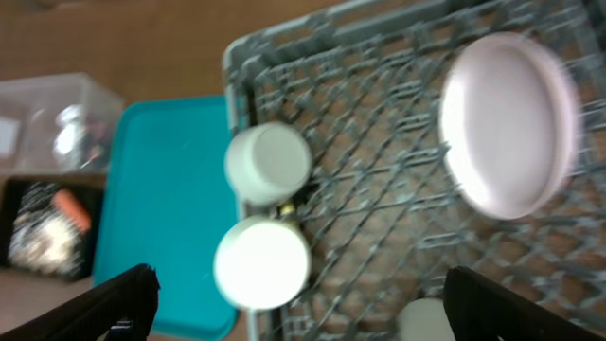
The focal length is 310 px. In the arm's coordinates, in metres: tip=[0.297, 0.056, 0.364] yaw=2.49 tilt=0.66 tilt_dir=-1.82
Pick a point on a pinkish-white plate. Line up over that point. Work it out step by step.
Pinkish-white plate: at (509, 132)
Going straight down, the gripper lands at: (376, 235)
Error right in the image ≈ 0.146 m
Error up in the image ≈ 0.111 m
Image right, in the arm's axes = (cos(yaw), sin(yaw)) = (cos(2.49), sin(2.49)) = (-0.795, 0.606)
Image up, in the arm's axes = (-sin(yaw), cos(yaw)) = (-0.606, -0.795)
Move = error right × image right + error up × image up = 0.146 × (-0.795, 0.606) + 0.111 × (-0.606, -0.795) = (-0.183, 0.000) m
Goal = tip + move = (0.297, 0.056) + (-0.183, 0.000) = (0.114, 0.056) m
Distance to move = √((-0.183)² + 0.000²) = 0.183 m
Lined up to begin with (within 0.02 m)? 0.183 ≥ 0.02, so no
